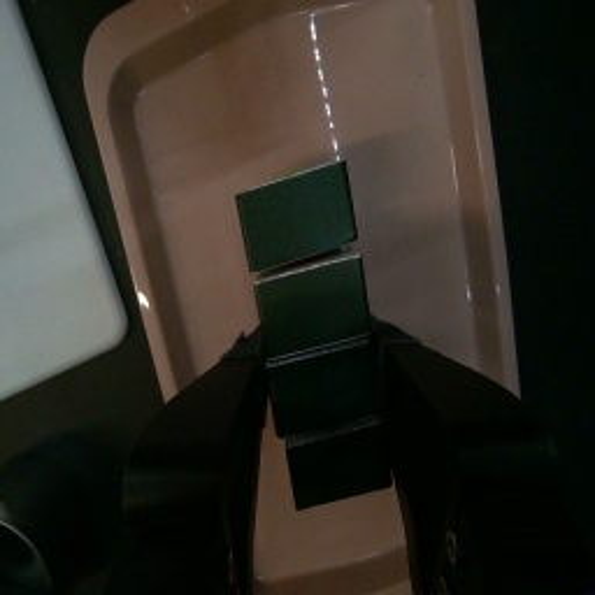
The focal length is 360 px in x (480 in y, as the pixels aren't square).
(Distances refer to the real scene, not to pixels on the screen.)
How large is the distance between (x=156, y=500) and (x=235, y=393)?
0.028m

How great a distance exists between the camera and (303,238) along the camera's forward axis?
0.376 ft

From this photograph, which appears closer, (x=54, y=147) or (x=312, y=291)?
(x=312, y=291)

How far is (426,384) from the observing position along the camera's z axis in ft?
0.299

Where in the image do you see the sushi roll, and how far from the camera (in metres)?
[314,305], 0.117 metres

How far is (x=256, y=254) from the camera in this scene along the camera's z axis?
0.377ft

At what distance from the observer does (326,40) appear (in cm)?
14.7

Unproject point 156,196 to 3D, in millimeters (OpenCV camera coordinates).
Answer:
(-60, -32, 151)

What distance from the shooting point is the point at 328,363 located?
4.66 inches

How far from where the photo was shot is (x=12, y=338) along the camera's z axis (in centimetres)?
15.5

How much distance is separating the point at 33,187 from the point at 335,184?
0.124m

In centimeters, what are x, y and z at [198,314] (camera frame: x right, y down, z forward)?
(-4.5, 0.6, 16.1)

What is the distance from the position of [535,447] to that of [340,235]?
0.066 metres

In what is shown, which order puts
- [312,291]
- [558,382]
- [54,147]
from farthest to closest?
[558,382]
[54,147]
[312,291]

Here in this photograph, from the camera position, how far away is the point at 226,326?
0.163 meters

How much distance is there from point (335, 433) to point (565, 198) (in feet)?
0.451

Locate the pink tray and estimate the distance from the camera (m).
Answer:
[166,142], 0.149 m

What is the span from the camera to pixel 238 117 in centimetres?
14.9

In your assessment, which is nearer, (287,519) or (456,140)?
(456,140)
